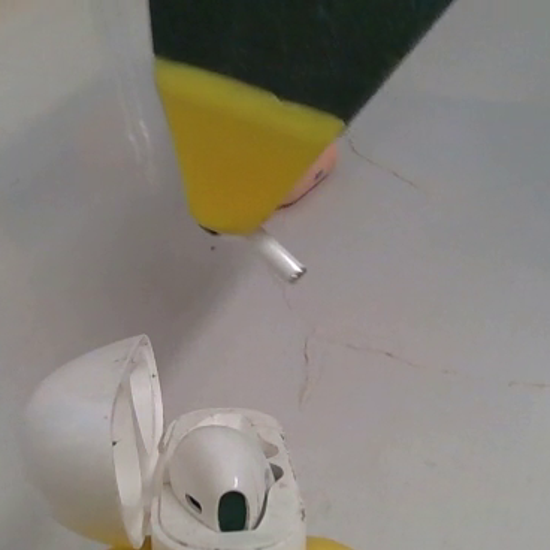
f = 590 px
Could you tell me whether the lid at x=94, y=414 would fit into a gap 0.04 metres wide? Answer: yes
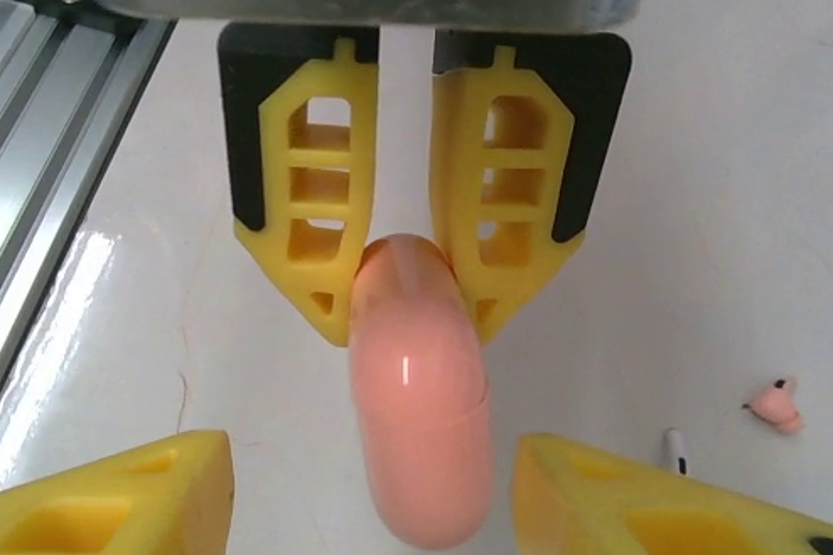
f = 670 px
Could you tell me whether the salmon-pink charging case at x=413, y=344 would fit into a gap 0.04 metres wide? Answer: yes
